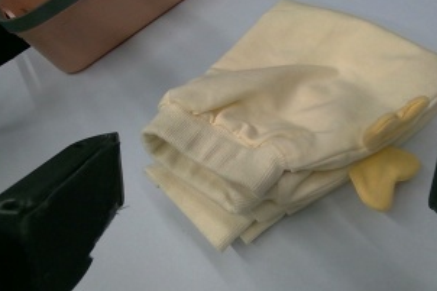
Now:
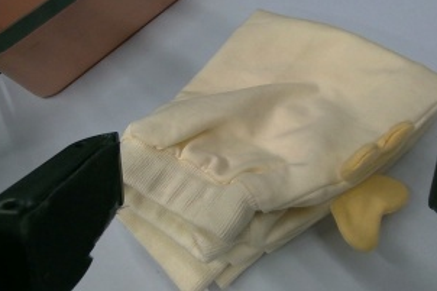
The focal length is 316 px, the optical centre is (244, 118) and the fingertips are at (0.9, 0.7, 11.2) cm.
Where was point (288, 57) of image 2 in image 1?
[311, 42]
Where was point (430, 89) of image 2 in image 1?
out of view
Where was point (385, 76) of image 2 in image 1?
[401, 61]
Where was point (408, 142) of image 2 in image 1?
[421, 120]
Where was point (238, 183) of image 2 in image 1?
[269, 145]
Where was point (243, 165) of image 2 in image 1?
[272, 132]
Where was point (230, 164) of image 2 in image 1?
[259, 131]
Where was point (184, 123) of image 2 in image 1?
[219, 93]
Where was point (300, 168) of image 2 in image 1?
[325, 135]
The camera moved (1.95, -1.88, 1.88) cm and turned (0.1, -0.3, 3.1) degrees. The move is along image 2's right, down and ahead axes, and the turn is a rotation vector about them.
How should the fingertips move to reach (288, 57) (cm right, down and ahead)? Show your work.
Match in image 1: (311, 42)
Lens distortion: small
With the camera's turn undone = (311, 42) rotated by (-0.1, 0.3, -3.1) degrees = (309, 39)
Parallax in x = 309 − 288 = 21 px
Pixels from centre = 309 − 244 = 65 px
Depth = (focal length × move right − pixels from centre × move ahead) / parallax = (316 × 1.95 − 65 × 1.88) / 21 = (616.2 − 122.2) / 21 = 494 / 21 = 23.5 cm
Right of the camera = (x − centre x) × depth / focal length = (288 − 244) × 23.5 / 316 = 3.3 cm
Down from the camera = (y − centre y) × depth / focal length = (57 − 118) × 23.5 / 316 = -4.5 cm
Offset = (right, down, depth) − fingertips = (3.3, -4.5, 23.5) − (0.9, 0.7, 11.2) = (2.4, -5.2, 12.3) cm
Between the fingers? no
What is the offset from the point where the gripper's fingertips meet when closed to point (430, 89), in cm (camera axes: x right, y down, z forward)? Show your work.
Match in image 1: out of view, so can't triangulate
Depth by eye ≈ 18.9 cm
Right of the camera ≈ 11.3 cm
Down from the camera ≈ -1.8 cm
Offset = (right, down, depth) − fingertips = (11.3, -1.8, 18.9) − (0.9, 0.7, 11.2) = (10.4, -2.5, 7.7) cm
Between the fingers? no
